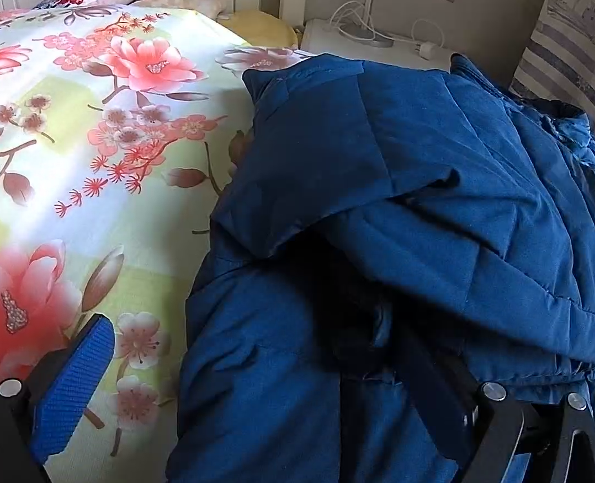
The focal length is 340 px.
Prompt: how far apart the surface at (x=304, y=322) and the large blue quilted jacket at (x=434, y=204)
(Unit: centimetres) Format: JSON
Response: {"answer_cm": 5.8}

